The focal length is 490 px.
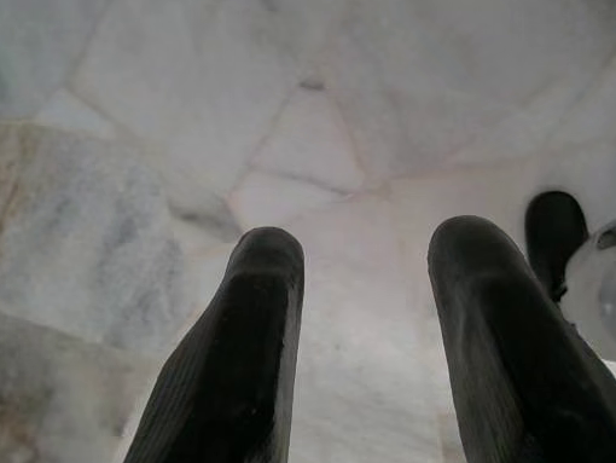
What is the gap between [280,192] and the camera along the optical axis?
688 millimetres

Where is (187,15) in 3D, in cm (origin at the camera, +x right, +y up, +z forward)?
(-17.2, 30.9, 69.8)

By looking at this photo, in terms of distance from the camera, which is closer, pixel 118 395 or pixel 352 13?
pixel 352 13

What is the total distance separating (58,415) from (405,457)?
573 mm

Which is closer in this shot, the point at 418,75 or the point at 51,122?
the point at 418,75

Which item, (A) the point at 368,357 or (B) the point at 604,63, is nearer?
(B) the point at 604,63

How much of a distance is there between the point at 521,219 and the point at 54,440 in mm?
822

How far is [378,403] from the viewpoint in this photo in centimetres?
68.3

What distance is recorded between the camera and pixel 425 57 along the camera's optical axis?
0.616 m

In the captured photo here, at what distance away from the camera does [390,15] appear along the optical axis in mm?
621

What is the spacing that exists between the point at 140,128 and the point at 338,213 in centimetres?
32.5

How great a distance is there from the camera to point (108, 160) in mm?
757

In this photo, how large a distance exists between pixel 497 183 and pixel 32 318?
0.756 metres

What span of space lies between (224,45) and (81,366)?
0.554 metres

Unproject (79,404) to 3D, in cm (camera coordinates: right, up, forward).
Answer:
(-37.5, -28.3, 82.0)

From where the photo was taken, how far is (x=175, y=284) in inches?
29.19

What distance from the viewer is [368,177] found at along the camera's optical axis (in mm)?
653

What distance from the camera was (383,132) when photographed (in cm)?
64.1

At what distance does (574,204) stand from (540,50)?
0.196 m

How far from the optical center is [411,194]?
0.640 metres

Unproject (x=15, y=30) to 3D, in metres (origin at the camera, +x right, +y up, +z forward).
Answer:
(-0.485, 0.333, 0.822)
